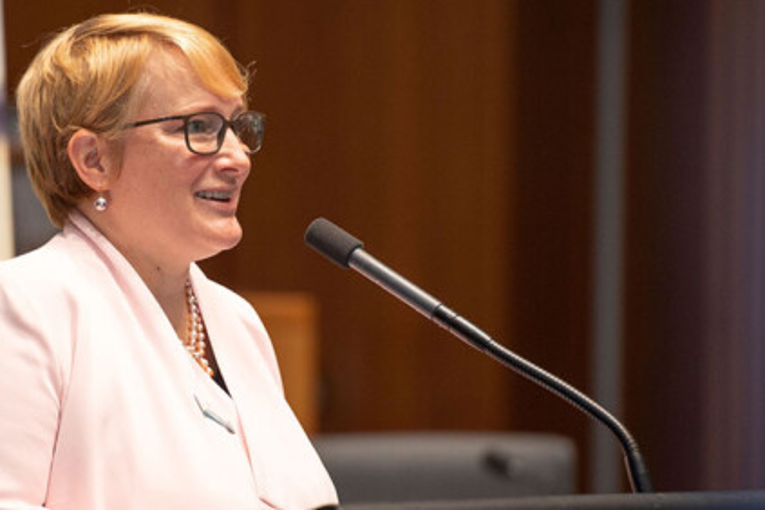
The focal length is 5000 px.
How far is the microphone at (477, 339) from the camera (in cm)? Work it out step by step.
Edges: (311, 221), (649, 476)
True size parallel to the image plane ≈ 38.9 cm
Size in pixels = √((649 − 311)² + (476 − 221)²) = 423 px
Distance from the camera = focal length × true size / size in pixels = 5000 × 38.9 / 423 = 459.8 cm
